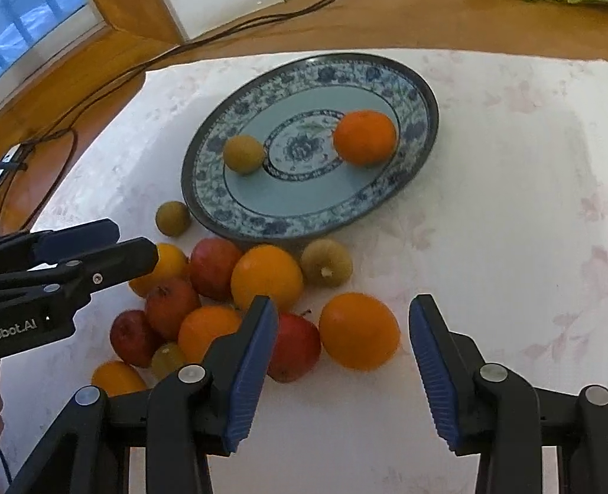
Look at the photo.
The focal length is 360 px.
the orange at pixel x=364, y=136 → the brown round fruit at pixel x=243, y=154 length (inches)	3
the orange at pixel x=364, y=136 depth from viewpoint (inches)	7
camera-to-point x=250, y=490 distance (inches)	6
lens-to-blue-patterned plate at pixel x=405, y=91 distance (inches)	9
nearest pick (the brown round fruit at pixel x=243, y=154, point x=342, y=448)	point x=342, y=448
point x=318, y=179 distance from lens (inches)	9
depth difference (point x=308, y=43 farther than point x=402, y=244) (inches)	7
the lone brown fruit at pixel x=172, y=220 distance to camera (inches)	9
